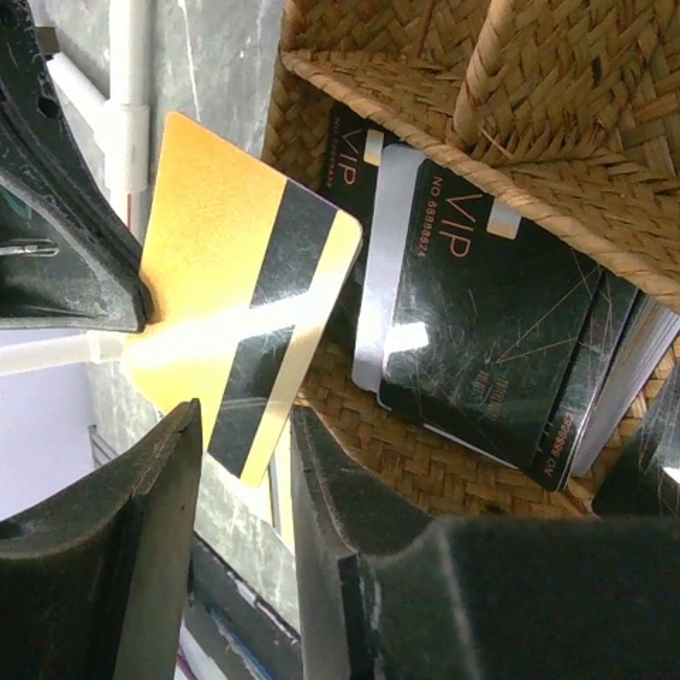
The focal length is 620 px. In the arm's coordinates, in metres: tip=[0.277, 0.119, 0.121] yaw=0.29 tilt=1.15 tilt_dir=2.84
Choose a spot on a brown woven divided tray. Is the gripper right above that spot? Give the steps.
Brown woven divided tray: pixel (646, 116)
Where the gripper would land: (269, 408)
Offset right in the picture ~ 0.020 m
Offset up in the picture ~ 0.069 m
Picture right, in the arm's axes = (cos(yaw), sin(yaw)) = (cos(0.29), sin(0.29)) = (0.958, 0.286)
Picture up, in the arm's axes = (-sin(yaw), cos(yaw)) = (-0.286, 0.958)
Move = offset right * picture right + offset up * picture up = 0.020 * (0.958, 0.286) + 0.069 * (-0.286, 0.958) = (-0.001, 0.072) m
New position = tip + move = (0.277, 0.119) + (-0.001, 0.072) = (0.276, 0.191) m
Length of the move = sqrt((-0.001)**2 + 0.072**2) = 0.072 m
Lined up (within 0.02 m)? 0.072 >= 0.02, so no
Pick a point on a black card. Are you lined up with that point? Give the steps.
Black card: pixel (496, 289)
Where the gripper would land: (269, 408)
Offset right in the picture ~ 0.000 m
Offset up in the picture ~ 0.021 m
Picture right, in the arm's axes = (cos(yaw), sin(yaw)) = (cos(0.29), sin(0.29)) = (0.958, 0.286)
Picture up, in the arm's axes = (-sin(yaw), cos(yaw)) = (-0.286, 0.958)
Move = offset right * picture right + offset up * picture up = 0.000 * (0.958, 0.286) + 0.021 * (-0.286, 0.958) = (-0.006, 0.020) m
New position = tip + move = (0.277, 0.119) + (-0.006, 0.020) = (0.271, 0.139) m
Length of the move = sqrt((-0.006)**2 + 0.020**2) = 0.021 m
Lined up (within 0.02 m)? 0.021 >= 0.02, so no
